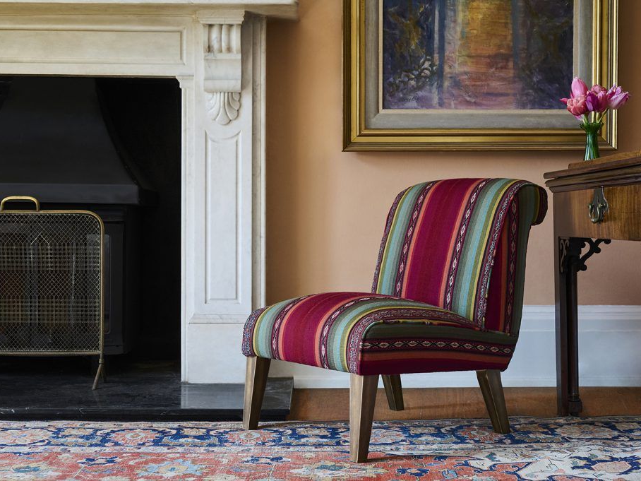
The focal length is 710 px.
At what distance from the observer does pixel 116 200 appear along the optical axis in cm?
297

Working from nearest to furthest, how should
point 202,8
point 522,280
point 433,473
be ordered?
point 433,473, point 522,280, point 202,8

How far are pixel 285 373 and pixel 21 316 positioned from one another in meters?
1.10

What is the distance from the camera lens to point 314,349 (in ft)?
6.60

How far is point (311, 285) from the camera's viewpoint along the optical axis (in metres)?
3.08

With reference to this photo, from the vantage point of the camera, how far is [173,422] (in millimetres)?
2429

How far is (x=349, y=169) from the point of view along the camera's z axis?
3.06 meters

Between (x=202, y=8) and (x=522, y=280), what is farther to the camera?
(x=202, y=8)

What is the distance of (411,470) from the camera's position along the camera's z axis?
6.13 feet

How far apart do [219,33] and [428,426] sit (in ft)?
5.73

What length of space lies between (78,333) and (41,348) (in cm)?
15

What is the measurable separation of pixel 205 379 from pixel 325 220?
84 cm

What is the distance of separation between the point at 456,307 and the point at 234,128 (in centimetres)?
129

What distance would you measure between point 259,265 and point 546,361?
130 cm

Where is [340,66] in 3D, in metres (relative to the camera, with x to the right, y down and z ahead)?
(0.09, -0.75, 3.05)

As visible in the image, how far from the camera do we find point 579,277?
10.1 ft

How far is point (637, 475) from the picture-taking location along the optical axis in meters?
1.81

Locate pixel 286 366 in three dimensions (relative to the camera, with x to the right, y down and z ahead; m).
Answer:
(-0.15, 0.54, 3.04)

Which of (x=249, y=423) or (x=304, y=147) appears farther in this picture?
(x=304, y=147)

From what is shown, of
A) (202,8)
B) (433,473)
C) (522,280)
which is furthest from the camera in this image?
(202,8)

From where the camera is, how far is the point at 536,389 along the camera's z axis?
9.71ft

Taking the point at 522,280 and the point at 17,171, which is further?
the point at 17,171

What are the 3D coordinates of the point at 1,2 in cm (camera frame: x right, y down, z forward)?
(-124, -92, 278)
